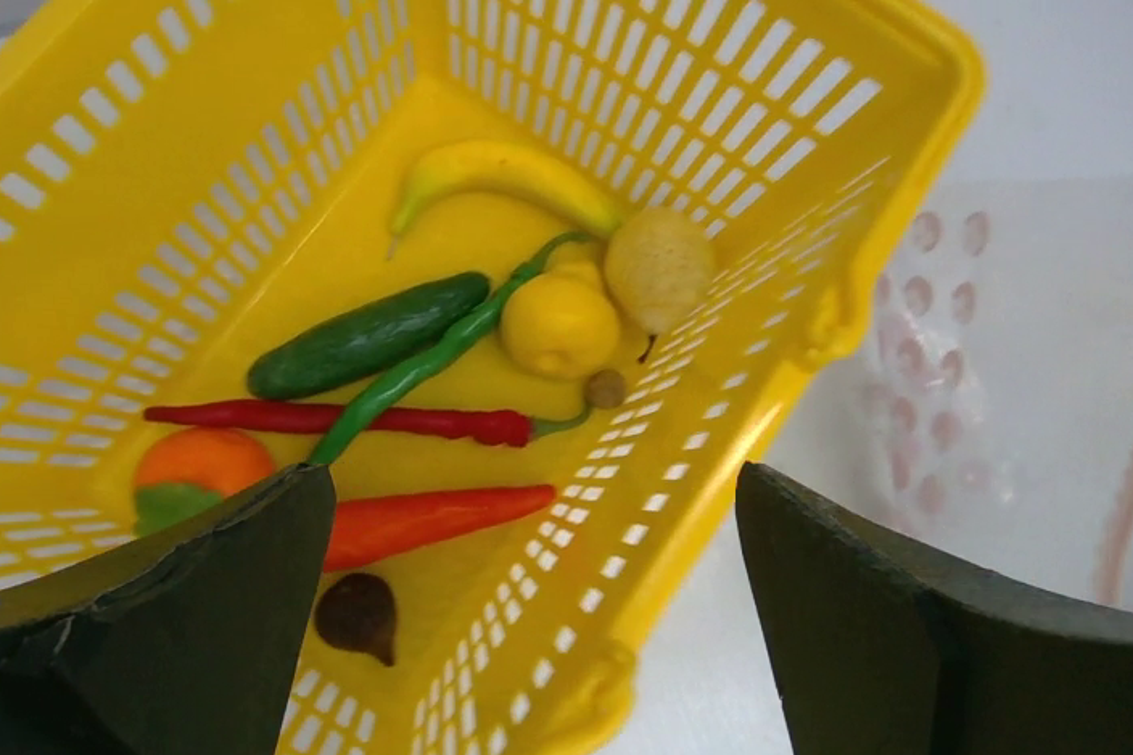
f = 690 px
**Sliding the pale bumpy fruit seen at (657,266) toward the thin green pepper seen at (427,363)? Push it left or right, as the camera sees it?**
Left.

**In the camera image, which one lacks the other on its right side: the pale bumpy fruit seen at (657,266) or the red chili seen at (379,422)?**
The pale bumpy fruit.

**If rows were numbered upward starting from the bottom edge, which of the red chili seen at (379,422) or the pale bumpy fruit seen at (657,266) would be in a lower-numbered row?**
The red chili.

